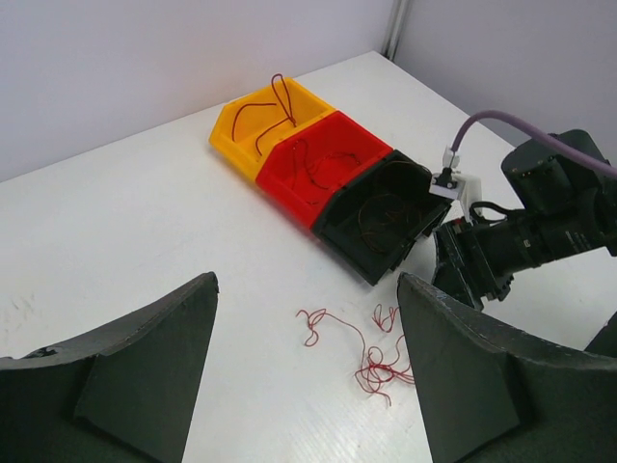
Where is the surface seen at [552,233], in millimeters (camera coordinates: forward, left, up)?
(356, -230, 3)

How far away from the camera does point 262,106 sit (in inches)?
25.46

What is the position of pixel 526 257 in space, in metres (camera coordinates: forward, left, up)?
(0.375, -0.216, -0.020)

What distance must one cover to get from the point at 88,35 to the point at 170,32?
0.12m

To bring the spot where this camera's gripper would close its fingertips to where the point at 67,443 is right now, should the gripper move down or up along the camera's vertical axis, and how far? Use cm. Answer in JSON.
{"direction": "down", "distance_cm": 1.8}

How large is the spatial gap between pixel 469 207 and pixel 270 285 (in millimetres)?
267

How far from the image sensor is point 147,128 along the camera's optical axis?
664 millimetres

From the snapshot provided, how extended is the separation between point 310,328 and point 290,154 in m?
0.27

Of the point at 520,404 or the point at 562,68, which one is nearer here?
the point at 520,404

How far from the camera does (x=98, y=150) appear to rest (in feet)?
2.04

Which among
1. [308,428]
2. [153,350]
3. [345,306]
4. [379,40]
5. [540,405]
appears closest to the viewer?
[540,405]

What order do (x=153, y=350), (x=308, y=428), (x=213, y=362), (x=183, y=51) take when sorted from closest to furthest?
1. (x=153, y=350)
2. (x=308, y=428)
3. (x=213, y=362)
4. (x=183, y=51)

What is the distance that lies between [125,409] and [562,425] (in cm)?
7.9

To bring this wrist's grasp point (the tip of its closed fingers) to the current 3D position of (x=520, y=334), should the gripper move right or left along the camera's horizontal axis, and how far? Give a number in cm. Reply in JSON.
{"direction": "right", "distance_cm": 5.0}

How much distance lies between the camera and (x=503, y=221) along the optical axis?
0.39 metres

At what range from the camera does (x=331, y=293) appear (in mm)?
511

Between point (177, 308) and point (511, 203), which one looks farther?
point (511, 203)

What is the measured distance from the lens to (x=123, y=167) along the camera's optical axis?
0.61 metres

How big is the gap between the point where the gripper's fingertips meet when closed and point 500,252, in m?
0.31

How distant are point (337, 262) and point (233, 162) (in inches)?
9.02

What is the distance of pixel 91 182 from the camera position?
22.96 inches

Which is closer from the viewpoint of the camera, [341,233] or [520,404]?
[520,404]

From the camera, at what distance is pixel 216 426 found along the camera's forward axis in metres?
0.41

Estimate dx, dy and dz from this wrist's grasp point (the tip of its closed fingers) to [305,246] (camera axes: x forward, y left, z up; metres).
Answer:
(0.402, 0.006, 0.004)

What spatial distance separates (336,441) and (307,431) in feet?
0.11

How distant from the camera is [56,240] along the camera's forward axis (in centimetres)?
52.0

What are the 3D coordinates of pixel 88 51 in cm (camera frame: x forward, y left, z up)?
(52.3, 31.1, 26.0)
